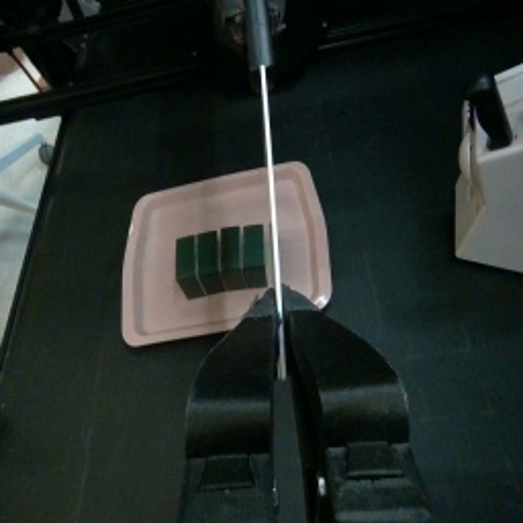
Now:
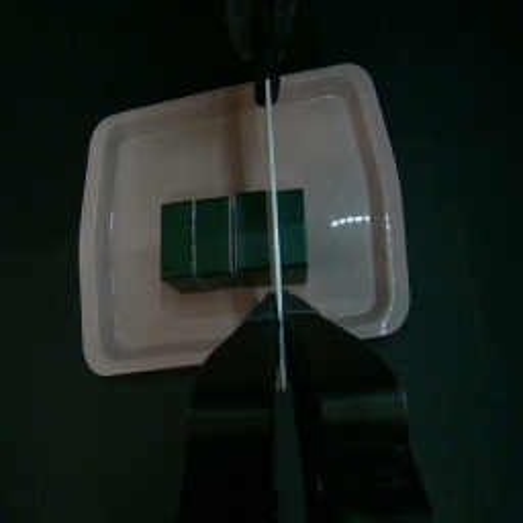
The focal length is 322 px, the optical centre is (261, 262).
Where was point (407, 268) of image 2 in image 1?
[329, 275]
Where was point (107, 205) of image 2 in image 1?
[141, 246]
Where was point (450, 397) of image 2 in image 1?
hidden
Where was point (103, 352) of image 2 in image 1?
[135, 331]
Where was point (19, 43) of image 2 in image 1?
[88, 155]
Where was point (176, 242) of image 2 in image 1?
[186, 256]
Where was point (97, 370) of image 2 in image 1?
[130, 343]
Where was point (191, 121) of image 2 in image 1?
[197, 196]
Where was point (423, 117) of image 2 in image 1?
[340, 190]
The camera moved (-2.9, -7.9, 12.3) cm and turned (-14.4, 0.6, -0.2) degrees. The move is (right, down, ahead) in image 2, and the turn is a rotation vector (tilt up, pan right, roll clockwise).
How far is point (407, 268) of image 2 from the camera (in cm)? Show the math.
Match in image 1: (329, 275)
Lens distortion: small
Without the rotation = (329, 275) rotated by (14.4, -0.6, 0.2) degrees = (327, 193)
Shift in x = 327 - 407 = -80 px
Pixels from centre = 327 - 261 = 66 px
Depth = (focal length * move right - pixels from centre * move ahead) / shift = (322 * (-2.9) - 66 * 12.3) / (-80) = (-933.8 - 811.8) / (-80) = -1745.6 / (-80) = 21.8 cm
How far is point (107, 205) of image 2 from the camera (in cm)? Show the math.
Match in image 1: (141, 246)
Lens distortion: small, but non-square pixels can throw off triangulation
Estimated depth: about 25.4 cm
